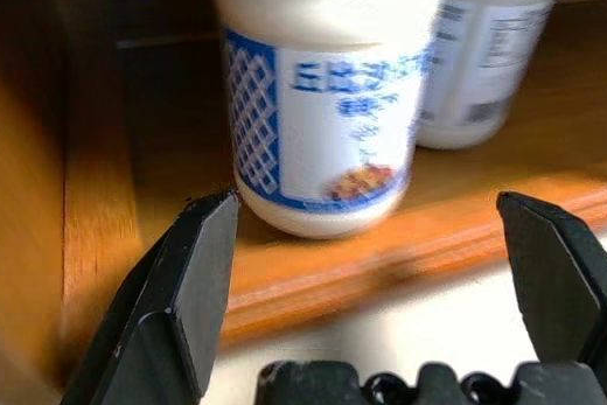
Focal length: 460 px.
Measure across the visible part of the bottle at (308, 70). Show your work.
True span ≈ 5.1 cm
Opposite edges: (227, 70), (424, 70)
Span in the image = 424 - 227 = 197 px
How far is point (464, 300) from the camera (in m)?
0.133
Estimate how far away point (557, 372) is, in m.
0.062
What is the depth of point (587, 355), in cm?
7.4
